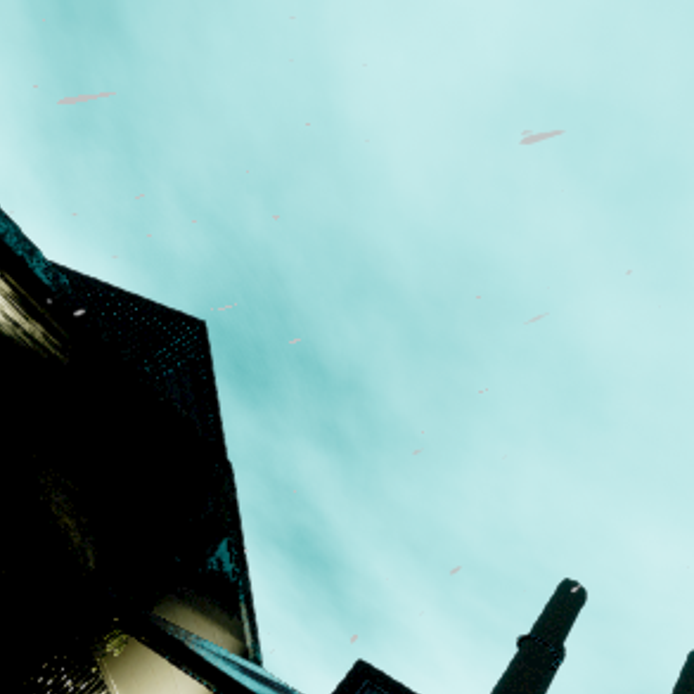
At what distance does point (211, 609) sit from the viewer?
12529 mm

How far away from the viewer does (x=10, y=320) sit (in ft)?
34.1

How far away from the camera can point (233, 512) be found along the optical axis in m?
11.7

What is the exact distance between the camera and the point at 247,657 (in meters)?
14.3

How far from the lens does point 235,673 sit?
9388 mm
